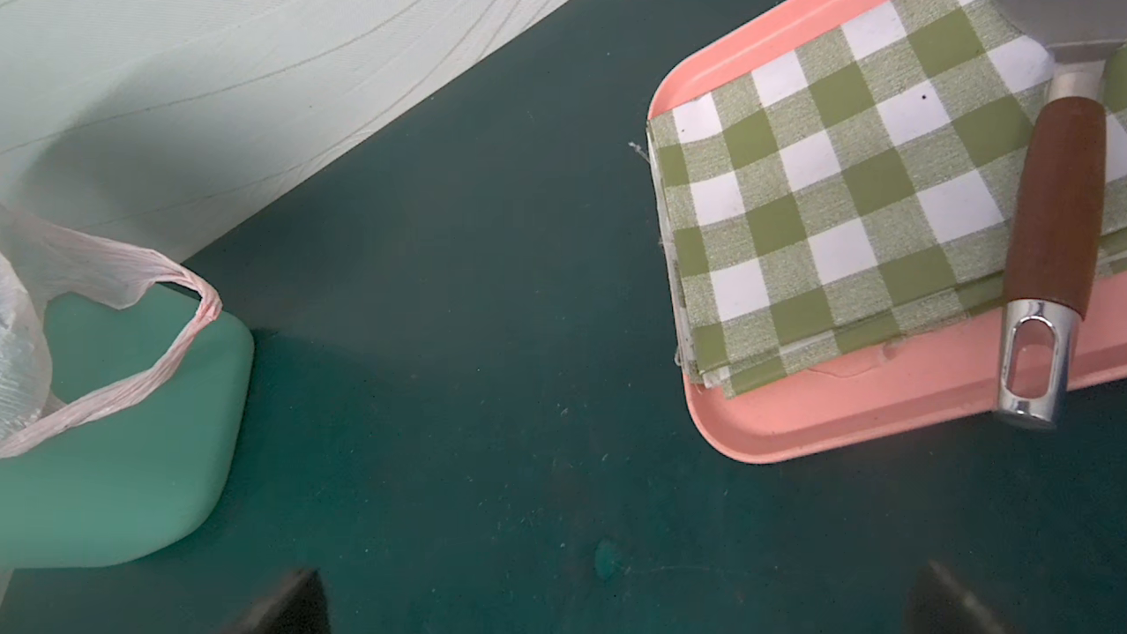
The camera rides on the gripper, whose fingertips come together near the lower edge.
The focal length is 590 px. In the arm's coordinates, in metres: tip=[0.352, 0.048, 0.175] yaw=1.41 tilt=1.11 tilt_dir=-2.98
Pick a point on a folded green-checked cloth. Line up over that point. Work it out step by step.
Folded green-checked cloth: pixel (844, 160)
Where the gripper would land: (860, 631)
Error right in the picture ~ 0.033 m (measured parallel to the ground, though from here the point appears left of the landing spot)
Error up in the picture ~ 0.177 m
Picture right, in the arm's axes = (cos(yaw), sin(yaw)) = (cos(1.41), sin(1.41)) = (0.160, 0.987)
Picture up, in the arm's axes = (-sin(yaw), cos(yaw)) = (-0.987, 0.160)
Move = error right * picture right + error up * picture up = 0.033 * (0.160, 0.987) + 0.177 * (-0.987, 0.160) = (-0.169, 0.061) m
New position = tip + move = (0.352, 0.048) + (-0.169, 0.061) = (0.183, 0.109) m
Distance to move = sqrt((-0.169)**2 + 0.061**2) = 0.180 m
Already lined up (within 0.02 m)? 0.180 >= 0.02, so no
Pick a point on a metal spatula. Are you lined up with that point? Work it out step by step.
Metal spatula: pixel (1053, 206)
Where the gripper would land: (860, 631)
Error right in the picture ~ 0.095 m
Error up in the picture ~ 0.114 m
Picture right, in the arm's axes = (cos(yaw), sin(yaw)) = (cos(1.41), sin(1.41)) = (0.160, 0.987)
Picture up, in the arm's axes = (-sin(yaw), cos(yaw)) = (-0.987, 0.160)
Move = error right * picture right + error up * picture up = 0.095 * (0.160, 0.987) + 0.114 * (-0.987, 0.160) = (-0.097, 0.112) m
New position = tip + move = (0.352, 0.048) + (-0.097, 0.112) = (0.255, 0.160) m
Distance to move = sqrt((-0.097)**2 + 0.112**2) = 0.148 m
Lined up (within 0.02 m)? 0.148 >= 0.02, so no
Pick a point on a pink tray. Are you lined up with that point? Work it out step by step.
Pink tray: pixel (1117, 335)
Where the gripper would land: (860, 631)
Error right in the picture ~ 0.101 m
Error up in the picture ~ 0.076 m
Picture right, in the arm's axes = (cos(yaw), sin(yaw)) = (cos(1.41), sin(1.41)) = (0.160, 0.987)
Picture up, in the arm's axes = (-sin(yaw), cos(yaw)) = (-0.987, 0.160)
Move = error right * picture right + error up * picture up = 0.101 * (0.160, 0.987) + 0.076 * (-0.987, 0.160) = (-0.059, 0.112) m
New position = tip + move = (0.352, 0.048) + (-0.059, 0.112) = (0.293, 0.160) m
Distance to move = sqrt((-0.059)**2 + 0.112**2) = 0.127 m
Lined up (within 0.02 m)? 0.127 >= 0.02, so no
